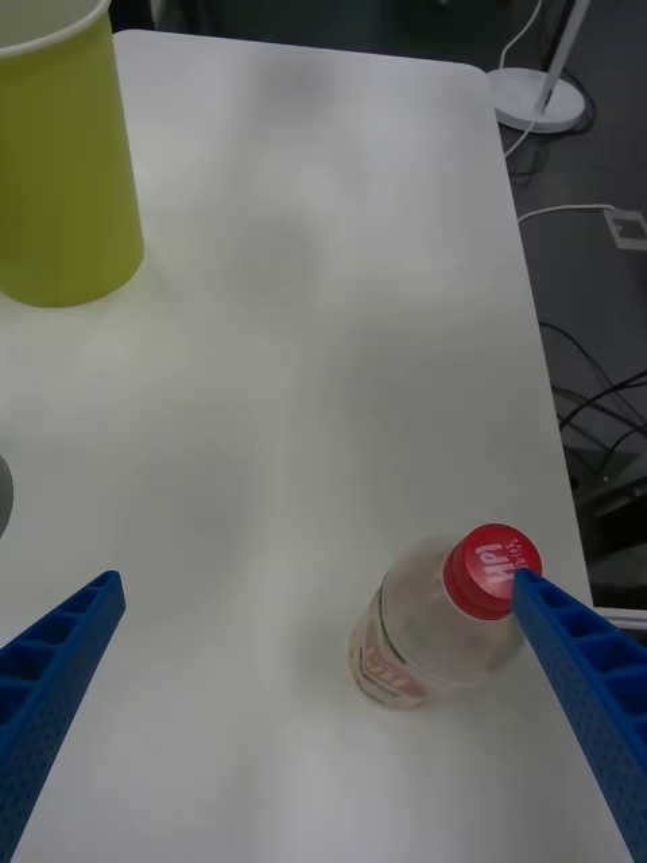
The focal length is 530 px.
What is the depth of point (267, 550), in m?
0.405
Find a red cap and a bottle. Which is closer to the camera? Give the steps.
Red cap: pixel (481, 573), depth ≈ 18.7 cm
Bottle: pixel (427, 622), depth ≈ 21.8 cm
Depths: 18.7 < 21.8
Closer to the camera: red cap
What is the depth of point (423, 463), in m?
0.455
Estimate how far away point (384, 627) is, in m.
0.244
